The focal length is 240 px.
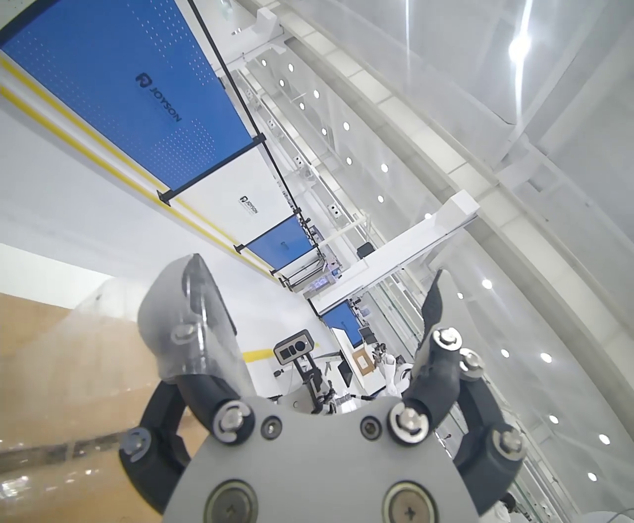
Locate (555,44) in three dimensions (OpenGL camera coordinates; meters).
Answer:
(4.590, 4.288, -3.913)

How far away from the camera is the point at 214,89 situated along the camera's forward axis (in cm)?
173.7

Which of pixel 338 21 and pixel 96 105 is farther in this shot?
pixel 338 21

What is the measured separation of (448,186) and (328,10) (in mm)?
7533

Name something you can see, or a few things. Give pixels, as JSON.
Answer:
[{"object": "cardboard box", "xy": [60, 356]}]

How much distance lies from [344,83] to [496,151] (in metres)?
5.54

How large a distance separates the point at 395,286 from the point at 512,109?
227.72 inches

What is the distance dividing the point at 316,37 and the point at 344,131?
377.5 centimetres

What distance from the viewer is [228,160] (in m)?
2.29

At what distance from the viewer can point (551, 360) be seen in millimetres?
6206

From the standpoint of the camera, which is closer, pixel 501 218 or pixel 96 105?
pixel 96 105

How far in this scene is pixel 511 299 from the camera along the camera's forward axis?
6553 mm

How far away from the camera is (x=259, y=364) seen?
7.449ft

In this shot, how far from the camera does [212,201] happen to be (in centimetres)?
263.1

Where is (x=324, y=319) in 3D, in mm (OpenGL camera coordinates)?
(70, -1677, -6966)

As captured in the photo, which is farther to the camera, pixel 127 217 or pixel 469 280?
pixel 469 280

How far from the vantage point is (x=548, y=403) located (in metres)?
6.66

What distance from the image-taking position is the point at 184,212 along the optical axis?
8.372 ft
